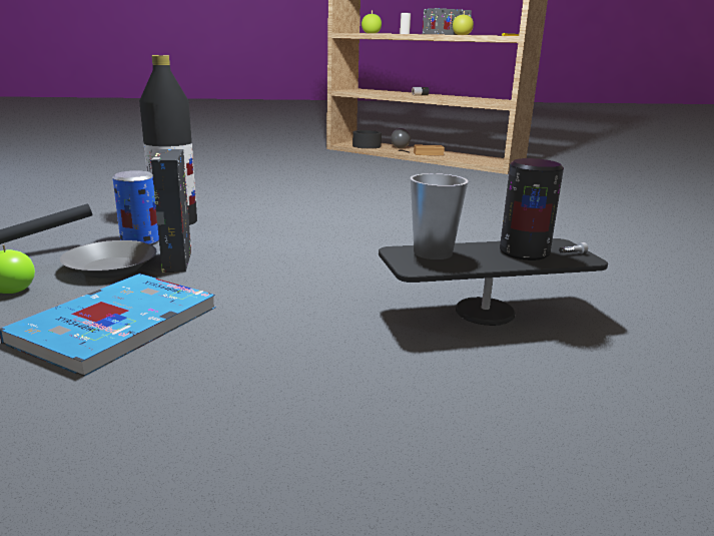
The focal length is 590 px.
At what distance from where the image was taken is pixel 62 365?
644 mm

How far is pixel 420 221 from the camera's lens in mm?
745

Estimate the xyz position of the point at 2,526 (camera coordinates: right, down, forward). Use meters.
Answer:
(-0.262, 0.191, 0.432)

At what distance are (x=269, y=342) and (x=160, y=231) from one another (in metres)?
0.300

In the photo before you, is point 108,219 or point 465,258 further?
point 108,219

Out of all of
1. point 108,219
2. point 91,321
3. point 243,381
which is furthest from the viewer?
point 108,219

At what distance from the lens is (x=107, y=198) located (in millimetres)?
1326

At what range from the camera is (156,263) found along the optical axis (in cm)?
95.0

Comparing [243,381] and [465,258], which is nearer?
[243,381]

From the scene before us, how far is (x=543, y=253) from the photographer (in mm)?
763

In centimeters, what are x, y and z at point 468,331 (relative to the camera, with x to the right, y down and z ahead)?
(14.4, 8.1, 75.7)

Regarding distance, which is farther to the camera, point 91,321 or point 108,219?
point 108,219

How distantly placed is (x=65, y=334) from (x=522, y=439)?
0.514 meters

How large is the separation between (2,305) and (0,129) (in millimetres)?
1793

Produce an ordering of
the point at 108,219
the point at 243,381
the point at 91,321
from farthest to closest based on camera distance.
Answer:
the point at 108,219
the point at 91,321
the point at 243,381

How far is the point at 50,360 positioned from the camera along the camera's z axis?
65.2 cm

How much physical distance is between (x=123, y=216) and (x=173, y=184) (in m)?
0.187

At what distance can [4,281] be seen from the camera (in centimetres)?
79.4

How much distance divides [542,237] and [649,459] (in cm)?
31.0

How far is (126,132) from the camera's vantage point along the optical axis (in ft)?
7.420

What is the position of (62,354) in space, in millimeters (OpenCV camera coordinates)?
(-318, 93, 633)

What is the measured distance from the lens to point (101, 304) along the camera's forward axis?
75.5 cm

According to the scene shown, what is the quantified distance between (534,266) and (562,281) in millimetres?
216
